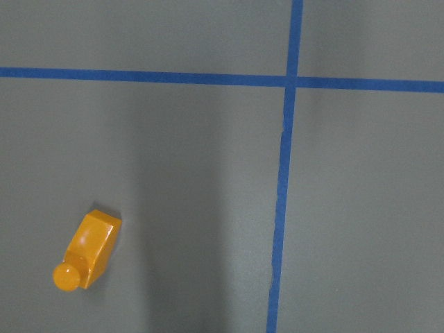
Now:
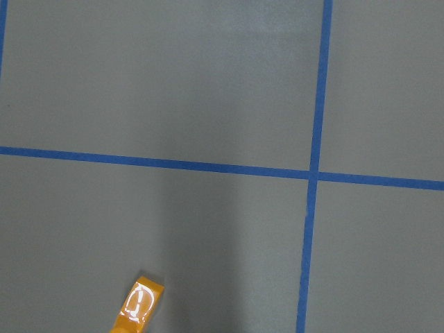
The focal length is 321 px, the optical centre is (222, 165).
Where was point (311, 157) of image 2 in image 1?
[289, 59]
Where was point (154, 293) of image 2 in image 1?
[109, 227]
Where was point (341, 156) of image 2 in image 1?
[326, 56]
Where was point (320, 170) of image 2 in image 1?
[298, 74]
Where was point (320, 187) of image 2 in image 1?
[299, 95]
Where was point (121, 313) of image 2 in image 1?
[70, 249]
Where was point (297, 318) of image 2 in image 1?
[274, 250]
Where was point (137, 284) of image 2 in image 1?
[89, 217]
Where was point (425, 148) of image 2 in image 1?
[431, 41]
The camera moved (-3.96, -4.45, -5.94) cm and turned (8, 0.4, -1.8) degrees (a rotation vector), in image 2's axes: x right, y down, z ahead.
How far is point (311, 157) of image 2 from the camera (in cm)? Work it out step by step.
Same point in image 1: (289, 59)
Lens distortion: small
Corrected for the turn = (289, 59) rotated by (-8, -0.4, 1.8) degrees = (287, 109)
Shift in y = 109 − 157 = -48 px
Pixels from centre = 109 − 165 = -56 px
Depth = (focal length × move down − pixels from centre × move ahead) / shift = (321 × (-4.45) − (-56) × (-5.94)) / (-48) = (-1428.45 − 332.64) / (-48) = -1761.09 / (-48) = 36.7 cm
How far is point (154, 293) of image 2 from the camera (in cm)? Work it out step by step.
Same point in image 1: (109, 227)
Lens distortion: small
Corrected for the turn = (109, 227) rotated by (-8, -0.4, 1.8) degrees = (100, 271)
Shift in x = 100 − 154 = -54 px
Pixels from centre = 100 − 222 = -122 px
Depth = (focal length × move right − pixels from centre × move ahead) / shift = (321 × (-3.96) − (-122) × (-5.94)) / (-54) = (-1271.16 − 724.68) / (-54) = -1995.84 / (-54) = 37.0 cm
